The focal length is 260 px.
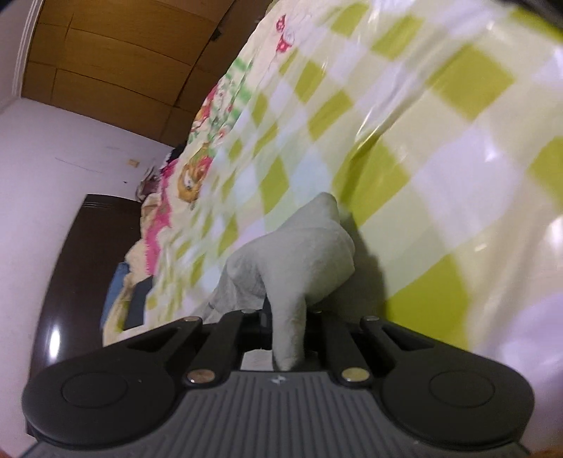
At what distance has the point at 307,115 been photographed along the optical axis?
0.285 meters

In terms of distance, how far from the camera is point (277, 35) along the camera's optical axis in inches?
19.50

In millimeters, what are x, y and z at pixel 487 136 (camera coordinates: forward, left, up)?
(102, -116, 55)

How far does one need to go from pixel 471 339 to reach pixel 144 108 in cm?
256.9

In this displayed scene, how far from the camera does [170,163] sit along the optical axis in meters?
1.370

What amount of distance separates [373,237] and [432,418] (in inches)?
5.13

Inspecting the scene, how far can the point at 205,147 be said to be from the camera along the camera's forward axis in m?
0.726

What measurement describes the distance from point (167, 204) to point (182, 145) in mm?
745

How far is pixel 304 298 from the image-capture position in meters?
0.102

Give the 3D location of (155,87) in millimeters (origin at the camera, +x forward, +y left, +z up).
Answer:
(1823, 1044, 1286)

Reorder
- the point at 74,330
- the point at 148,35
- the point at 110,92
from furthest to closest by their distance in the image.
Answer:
the point at 110,92 → the point at 148,35 → the point at 74,330

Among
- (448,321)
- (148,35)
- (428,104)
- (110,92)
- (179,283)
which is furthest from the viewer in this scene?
(110,92)

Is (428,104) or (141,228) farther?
(141,228)

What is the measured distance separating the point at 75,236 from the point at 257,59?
1412 mm

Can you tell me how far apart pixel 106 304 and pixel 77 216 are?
29.08 inches

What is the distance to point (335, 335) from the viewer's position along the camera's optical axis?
0.257ft

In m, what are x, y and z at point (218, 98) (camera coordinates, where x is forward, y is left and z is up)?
(0.886, 0.221, 0.527)

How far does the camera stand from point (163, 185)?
1.336 meters

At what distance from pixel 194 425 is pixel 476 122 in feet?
0.587

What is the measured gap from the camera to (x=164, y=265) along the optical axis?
0.774m

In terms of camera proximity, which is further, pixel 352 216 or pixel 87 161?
pixel 87 161

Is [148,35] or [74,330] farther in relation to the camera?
[148,35]

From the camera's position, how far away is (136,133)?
2.144 m
